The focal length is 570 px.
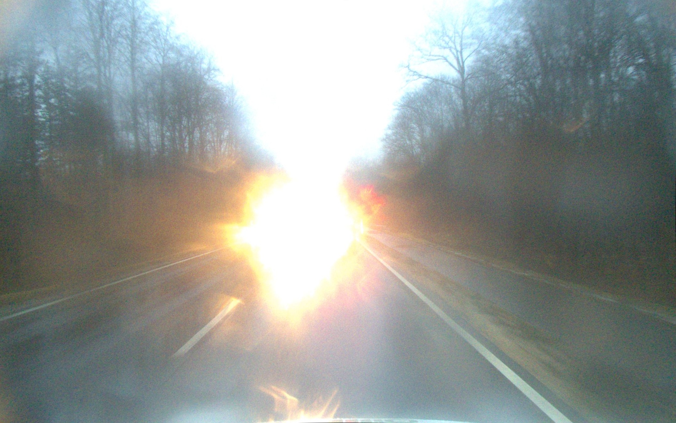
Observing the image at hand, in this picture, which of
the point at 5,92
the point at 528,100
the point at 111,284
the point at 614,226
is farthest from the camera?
the point at 528,100

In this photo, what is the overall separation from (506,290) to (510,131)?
18.3 m

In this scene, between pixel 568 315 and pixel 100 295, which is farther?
pixel 100 295

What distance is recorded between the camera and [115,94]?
40458 mm

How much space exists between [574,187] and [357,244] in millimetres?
10034

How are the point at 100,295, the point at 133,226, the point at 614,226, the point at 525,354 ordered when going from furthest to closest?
1. the point at 133,226
2. the point at 614,226
3. the point at 100,295
4. the point at 525,354

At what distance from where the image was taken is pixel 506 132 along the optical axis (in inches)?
1139

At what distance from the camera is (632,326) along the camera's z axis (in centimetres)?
846

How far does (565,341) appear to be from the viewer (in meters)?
7.41

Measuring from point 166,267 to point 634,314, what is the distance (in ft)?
41.9

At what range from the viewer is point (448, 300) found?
33.3 ft

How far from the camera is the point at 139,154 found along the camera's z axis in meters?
41.3

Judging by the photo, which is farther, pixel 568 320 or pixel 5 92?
pixel 5 92

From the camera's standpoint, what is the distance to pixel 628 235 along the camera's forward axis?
55.8 ft

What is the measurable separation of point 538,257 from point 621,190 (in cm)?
427

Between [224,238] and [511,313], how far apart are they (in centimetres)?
4668

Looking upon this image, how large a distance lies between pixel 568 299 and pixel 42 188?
59.6 ft

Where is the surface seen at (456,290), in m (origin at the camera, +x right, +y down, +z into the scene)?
(2.39, 1.66, 12.01)

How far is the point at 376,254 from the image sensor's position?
2122 cm

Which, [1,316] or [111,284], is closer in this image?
[1,316]

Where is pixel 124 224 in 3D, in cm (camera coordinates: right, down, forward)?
(-1628, 116, 4231)

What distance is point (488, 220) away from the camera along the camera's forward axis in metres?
33.0

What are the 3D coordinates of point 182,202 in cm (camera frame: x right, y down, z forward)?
(-1215, -42, 4277)
